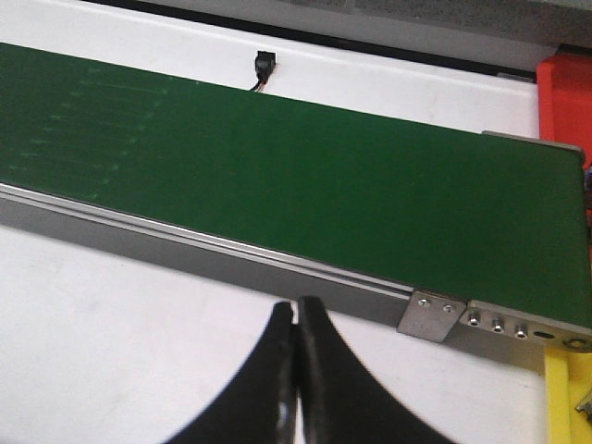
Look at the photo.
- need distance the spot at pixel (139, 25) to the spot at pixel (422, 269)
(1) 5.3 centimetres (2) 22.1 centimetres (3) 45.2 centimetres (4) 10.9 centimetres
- 3
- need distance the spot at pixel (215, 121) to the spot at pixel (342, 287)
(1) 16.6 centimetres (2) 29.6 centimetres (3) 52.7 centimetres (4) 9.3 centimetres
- 1
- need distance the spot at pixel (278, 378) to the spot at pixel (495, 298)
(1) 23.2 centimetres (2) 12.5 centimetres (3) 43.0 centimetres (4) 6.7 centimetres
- 1
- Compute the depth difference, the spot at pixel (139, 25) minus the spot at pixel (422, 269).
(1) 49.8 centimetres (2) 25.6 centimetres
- 2
